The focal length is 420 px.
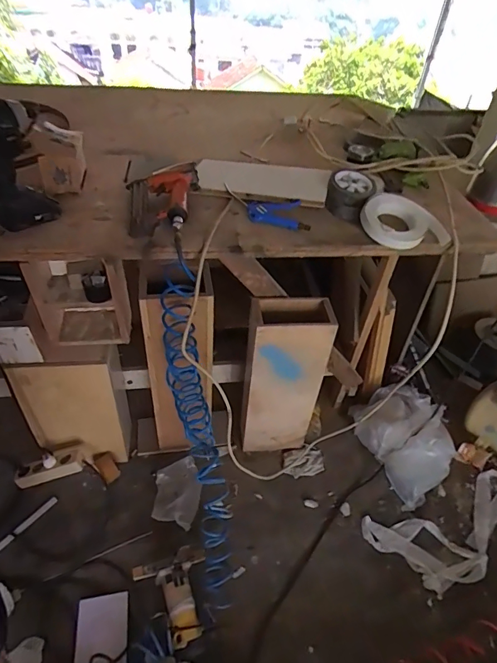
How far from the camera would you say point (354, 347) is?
4.628 feet

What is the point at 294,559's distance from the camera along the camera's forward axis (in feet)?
4.016

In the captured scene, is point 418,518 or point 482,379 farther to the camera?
point 482,379

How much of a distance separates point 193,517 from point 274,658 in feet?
1.327

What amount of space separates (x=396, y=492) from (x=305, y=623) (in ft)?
1.614

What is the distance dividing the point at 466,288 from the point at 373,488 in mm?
1055

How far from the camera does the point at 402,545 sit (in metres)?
1.268

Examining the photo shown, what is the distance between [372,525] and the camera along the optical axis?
1.309 m

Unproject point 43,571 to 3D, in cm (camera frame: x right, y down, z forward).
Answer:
(-57.4, 67.0, 116.6)

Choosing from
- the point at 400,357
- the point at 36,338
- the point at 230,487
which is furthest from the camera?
the point at 400,357

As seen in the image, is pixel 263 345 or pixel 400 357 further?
pixel 400 357

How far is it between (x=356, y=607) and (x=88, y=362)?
99.2 centimetres

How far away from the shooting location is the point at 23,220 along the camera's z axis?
3.006ft

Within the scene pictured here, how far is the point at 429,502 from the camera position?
136.9cm

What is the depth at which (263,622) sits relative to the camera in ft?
3.604

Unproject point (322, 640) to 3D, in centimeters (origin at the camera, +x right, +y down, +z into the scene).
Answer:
(19.2, 80.7, 108.8)

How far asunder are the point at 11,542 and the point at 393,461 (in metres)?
1.189

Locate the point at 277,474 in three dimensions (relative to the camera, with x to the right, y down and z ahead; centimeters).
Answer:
(9.8, 47.7, 139.4)

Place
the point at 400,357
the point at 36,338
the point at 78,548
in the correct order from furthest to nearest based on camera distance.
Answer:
the point at 400,357 > the point at 78,548 > the point at 36,338

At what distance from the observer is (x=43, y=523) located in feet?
4.123

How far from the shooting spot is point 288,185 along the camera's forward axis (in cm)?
115.0

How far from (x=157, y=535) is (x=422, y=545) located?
80.3 centimetres

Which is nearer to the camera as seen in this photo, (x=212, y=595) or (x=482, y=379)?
(x=212, y=595)
